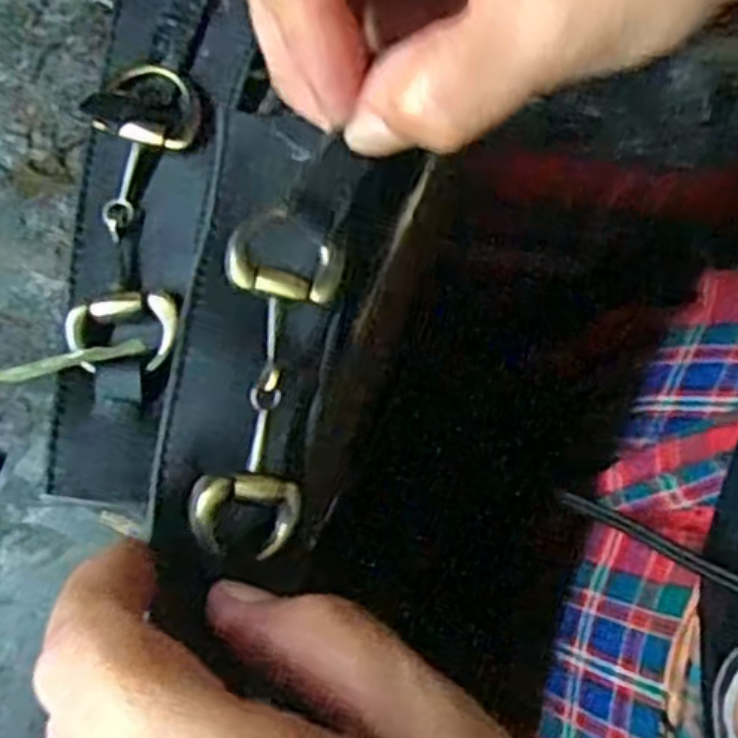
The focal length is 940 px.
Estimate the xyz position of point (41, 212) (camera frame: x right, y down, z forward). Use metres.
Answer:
(-0.079, -0.037, 0.232)

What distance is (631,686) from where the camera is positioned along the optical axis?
0.952ft

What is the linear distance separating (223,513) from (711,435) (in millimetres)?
167

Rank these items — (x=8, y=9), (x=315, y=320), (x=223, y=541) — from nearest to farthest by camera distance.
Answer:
(x=223, y=541), (x=315, y=320), (x=8, y=9)

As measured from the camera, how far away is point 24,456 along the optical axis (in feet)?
0.722

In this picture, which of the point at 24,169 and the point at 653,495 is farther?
the point at 653,495

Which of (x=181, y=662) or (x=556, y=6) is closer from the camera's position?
(x=181, y=662)

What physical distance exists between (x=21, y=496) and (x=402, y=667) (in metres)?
0.101

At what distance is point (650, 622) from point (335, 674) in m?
0.152

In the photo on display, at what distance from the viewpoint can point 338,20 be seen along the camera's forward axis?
0.186 meters

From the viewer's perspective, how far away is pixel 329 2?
0.601ft

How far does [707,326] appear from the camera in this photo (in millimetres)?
322

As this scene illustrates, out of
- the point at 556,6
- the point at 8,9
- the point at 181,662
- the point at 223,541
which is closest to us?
the point at 181,662

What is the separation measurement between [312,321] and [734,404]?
152 millimetres

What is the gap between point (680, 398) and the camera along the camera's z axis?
31.5 centimetres

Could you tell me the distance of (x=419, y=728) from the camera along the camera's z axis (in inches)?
6.31

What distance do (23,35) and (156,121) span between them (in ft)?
0.152

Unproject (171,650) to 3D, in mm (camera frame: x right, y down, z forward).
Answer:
(-33, 47, 155)

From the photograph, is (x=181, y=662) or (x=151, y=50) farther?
(x=151, y=50)

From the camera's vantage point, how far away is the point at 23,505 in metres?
0.218

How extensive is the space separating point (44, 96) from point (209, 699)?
6.30 inches

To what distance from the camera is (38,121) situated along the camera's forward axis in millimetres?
237

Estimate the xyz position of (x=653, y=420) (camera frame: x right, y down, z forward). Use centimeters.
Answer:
(9.7, 1.8, 31.9)
